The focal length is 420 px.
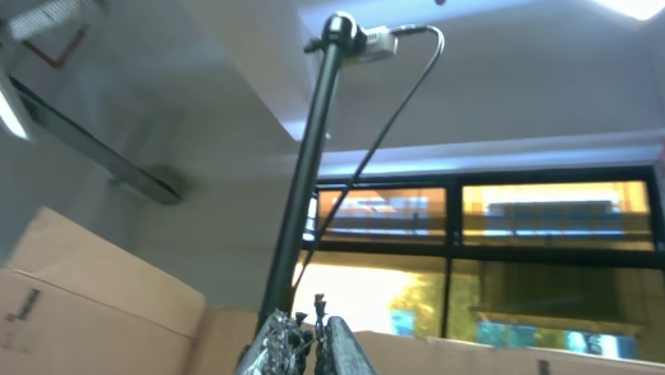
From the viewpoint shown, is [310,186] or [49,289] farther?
[49,289]

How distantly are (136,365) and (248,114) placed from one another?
119.55 inches

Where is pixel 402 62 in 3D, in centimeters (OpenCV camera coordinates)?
(50.2, -91.0, 302.5)

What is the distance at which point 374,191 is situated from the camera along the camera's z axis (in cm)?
352.7

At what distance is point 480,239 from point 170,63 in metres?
2.883

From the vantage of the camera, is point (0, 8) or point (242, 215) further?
point (242, 215)

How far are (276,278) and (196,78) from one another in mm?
3707

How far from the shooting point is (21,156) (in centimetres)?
340.1

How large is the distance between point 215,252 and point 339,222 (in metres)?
1.186

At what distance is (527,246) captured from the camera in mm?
2804

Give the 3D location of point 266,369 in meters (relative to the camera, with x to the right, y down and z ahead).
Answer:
(-0.010, 0.029, 0.065)

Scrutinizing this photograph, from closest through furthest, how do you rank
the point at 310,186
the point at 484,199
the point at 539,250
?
the point at 310,186 → the point at 539,250 → the point at 484,199

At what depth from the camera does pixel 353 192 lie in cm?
360.3

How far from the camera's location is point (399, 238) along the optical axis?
323.9 cm

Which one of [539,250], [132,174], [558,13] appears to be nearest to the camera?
[558,13]

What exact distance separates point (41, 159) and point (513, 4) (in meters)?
3.881

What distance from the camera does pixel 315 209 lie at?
3675 millimetres

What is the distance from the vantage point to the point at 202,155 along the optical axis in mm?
4020

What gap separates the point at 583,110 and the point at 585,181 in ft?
1.716

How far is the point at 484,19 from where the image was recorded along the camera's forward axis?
2491mm

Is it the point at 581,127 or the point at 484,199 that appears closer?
the point at 581,127

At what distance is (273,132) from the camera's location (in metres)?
3.678

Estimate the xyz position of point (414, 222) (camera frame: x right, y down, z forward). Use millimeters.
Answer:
(633, 267, 3245)
